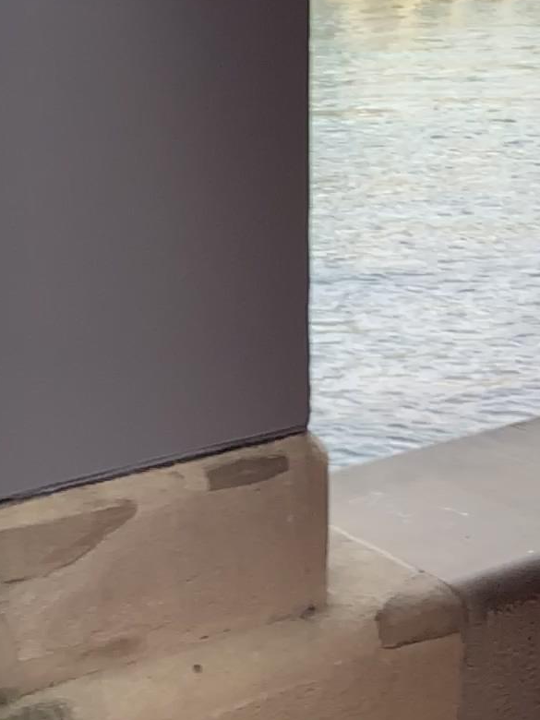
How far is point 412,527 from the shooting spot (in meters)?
1.96

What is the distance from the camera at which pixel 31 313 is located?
4.88ft

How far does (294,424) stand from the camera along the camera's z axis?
5.58 ft

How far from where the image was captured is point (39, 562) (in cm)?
154

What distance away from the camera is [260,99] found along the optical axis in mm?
1576

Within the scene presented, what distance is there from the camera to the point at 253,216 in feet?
5.29

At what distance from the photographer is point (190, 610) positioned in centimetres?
166

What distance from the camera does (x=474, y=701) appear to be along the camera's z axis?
1854 mm
